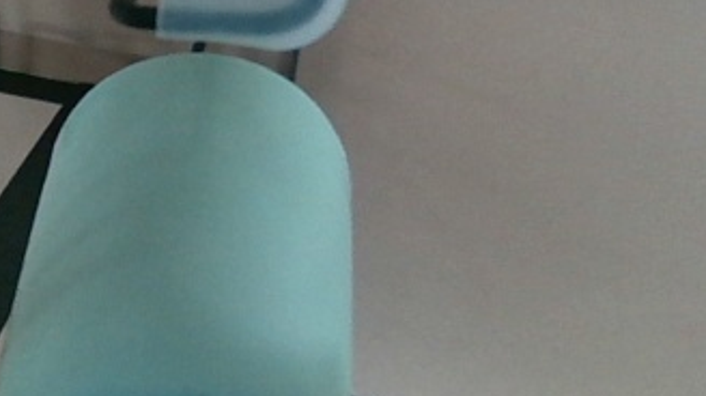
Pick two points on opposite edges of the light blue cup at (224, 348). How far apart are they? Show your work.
Real size ≈ 5.5 cm
Opposite edges: (15, 302), (349, 376)
Size in the image = √((349 − 15)² + (376 − 302)²) = 342 px
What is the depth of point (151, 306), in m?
0.121
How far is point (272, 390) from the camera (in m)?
0.115
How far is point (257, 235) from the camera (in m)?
0.135
